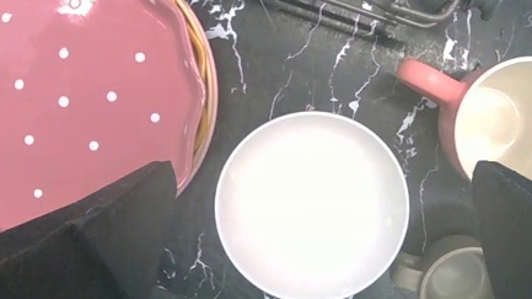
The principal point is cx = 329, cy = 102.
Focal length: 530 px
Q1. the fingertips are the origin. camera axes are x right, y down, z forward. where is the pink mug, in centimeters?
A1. (13.8, -0.6, 22.0)

